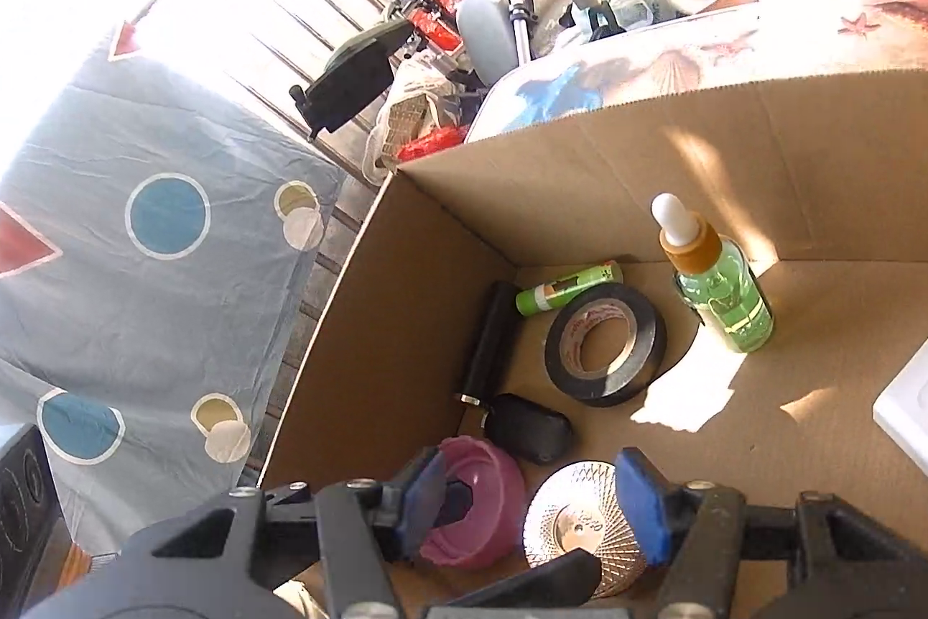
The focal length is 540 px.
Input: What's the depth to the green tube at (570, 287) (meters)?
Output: 0.313m.
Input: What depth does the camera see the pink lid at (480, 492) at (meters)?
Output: 0.280m.
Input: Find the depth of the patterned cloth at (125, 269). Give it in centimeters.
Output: 99.9cm.
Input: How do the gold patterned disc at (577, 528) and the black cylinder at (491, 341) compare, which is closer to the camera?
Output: The gold patterned disc.
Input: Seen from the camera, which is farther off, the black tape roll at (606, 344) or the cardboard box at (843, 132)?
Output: The black tape roll.
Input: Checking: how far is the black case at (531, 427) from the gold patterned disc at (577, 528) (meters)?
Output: 0.092m.
